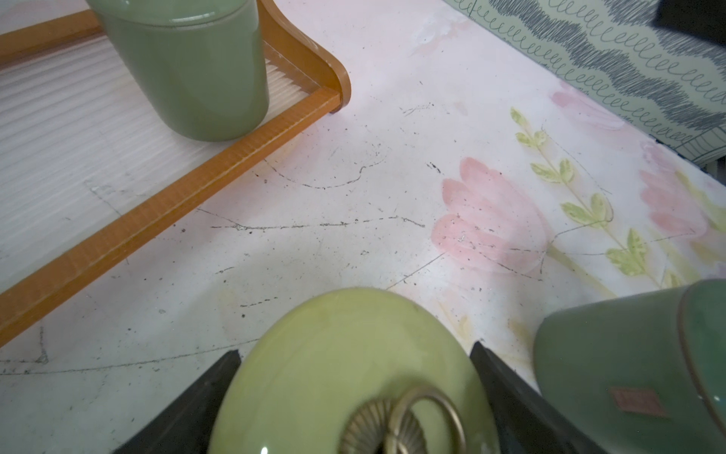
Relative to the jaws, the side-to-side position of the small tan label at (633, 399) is 12.7 centimetres right.
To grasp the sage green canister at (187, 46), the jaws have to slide left.
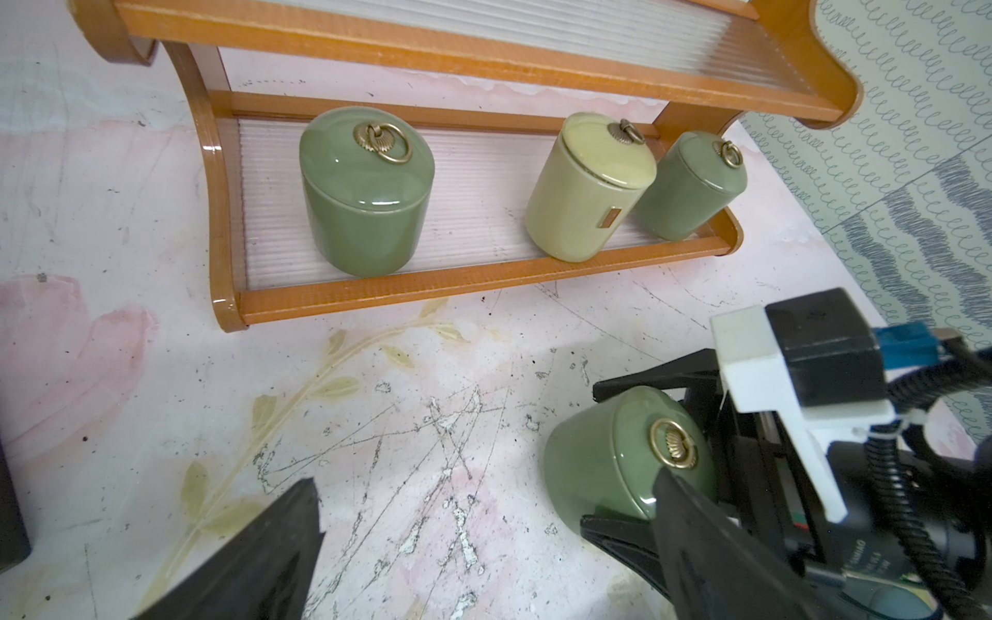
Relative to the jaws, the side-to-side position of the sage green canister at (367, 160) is 6.5 centimetres left.
